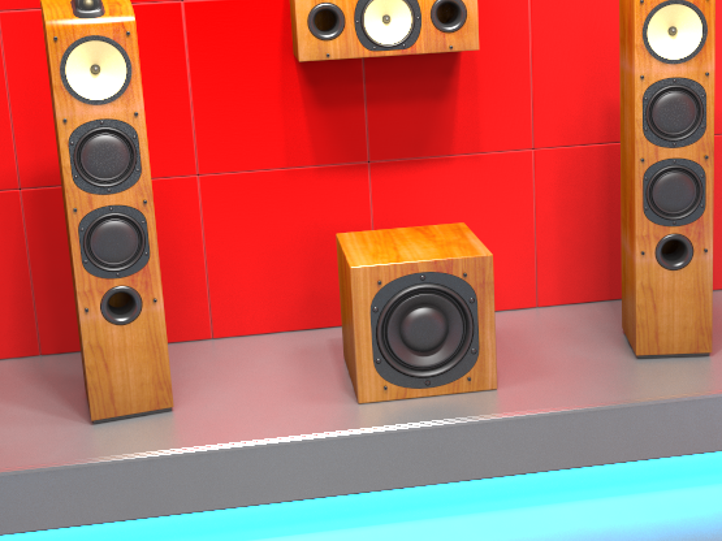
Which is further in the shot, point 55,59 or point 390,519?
point 390,519

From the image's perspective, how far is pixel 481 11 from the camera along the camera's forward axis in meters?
3.31

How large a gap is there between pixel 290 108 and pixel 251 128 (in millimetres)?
126

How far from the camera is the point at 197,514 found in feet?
9.73

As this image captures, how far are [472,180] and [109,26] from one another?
4.05ft

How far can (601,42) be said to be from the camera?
3.38 m

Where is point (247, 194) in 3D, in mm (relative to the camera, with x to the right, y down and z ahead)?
(-330, -223, 3375)

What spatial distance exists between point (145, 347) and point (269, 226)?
25.9 inches

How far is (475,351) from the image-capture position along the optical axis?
2.93m

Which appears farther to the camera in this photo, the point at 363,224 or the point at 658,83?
the point at 363,224

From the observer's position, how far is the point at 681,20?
2.87 m

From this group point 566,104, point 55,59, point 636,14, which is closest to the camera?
point 55,59

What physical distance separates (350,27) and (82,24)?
73 centimetres

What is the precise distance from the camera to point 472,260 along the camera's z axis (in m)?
2.87

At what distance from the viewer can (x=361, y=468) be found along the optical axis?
2784mm

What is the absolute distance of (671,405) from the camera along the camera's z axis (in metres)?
2.84

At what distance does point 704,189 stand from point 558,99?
0.61 m

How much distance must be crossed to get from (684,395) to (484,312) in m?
0.53

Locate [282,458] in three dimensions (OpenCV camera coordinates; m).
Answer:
(-0.18, 0.44, 2.75)

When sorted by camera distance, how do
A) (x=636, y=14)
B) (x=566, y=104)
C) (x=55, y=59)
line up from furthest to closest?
(x=566, y=104) > (x=636, y=14) > (x=55, y=59)

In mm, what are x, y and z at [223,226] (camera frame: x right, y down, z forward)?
(-403, -129, 3392)

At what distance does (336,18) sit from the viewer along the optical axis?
10.0ft

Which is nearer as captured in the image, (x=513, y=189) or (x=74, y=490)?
(x=74, y=490)
